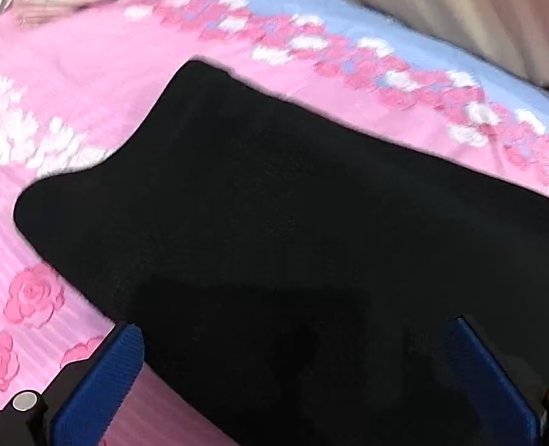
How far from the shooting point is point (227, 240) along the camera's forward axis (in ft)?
0.602

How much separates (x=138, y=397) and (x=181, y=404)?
0.064 ft

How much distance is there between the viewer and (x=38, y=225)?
181 millimetres

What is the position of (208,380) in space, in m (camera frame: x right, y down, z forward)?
(-0.028, 0.065, 0.144)

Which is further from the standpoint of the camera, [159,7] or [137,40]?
[159,7]

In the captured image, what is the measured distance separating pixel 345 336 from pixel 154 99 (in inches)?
8.72

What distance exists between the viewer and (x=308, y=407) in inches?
5.48

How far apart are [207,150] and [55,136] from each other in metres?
0.123

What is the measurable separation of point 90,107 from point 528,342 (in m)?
0.330

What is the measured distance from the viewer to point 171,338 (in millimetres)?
153

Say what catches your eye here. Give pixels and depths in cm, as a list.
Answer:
- pants [326,242]: 18.5 cm

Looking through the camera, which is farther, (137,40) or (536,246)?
(137,40)

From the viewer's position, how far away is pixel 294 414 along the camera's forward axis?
13.7 cm

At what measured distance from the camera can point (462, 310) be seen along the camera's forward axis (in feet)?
0.539

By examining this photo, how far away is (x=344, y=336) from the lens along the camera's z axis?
0.158 meters

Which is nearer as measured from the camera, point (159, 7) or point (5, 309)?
point (5, 309)

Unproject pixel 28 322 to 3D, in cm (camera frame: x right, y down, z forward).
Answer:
(-12.3, 5.0, 15.2)

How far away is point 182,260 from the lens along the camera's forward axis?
6.90 inches
